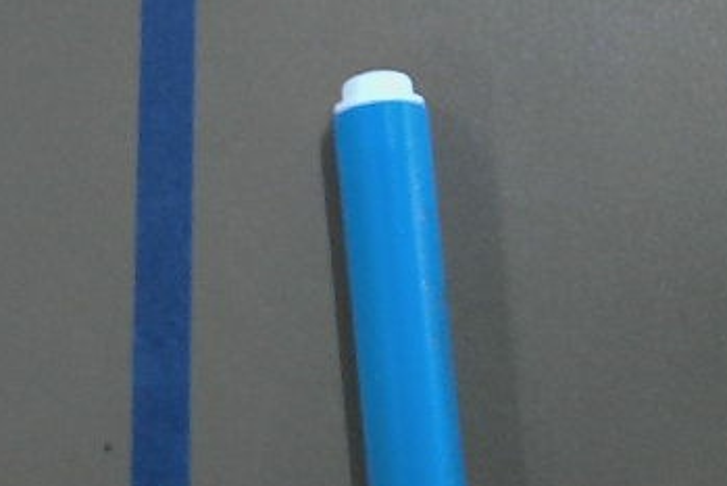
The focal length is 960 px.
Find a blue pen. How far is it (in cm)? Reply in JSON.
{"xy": [382, 126], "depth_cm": 15.5}
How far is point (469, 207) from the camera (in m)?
0.166
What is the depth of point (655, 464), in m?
0.158
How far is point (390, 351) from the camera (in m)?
0.151
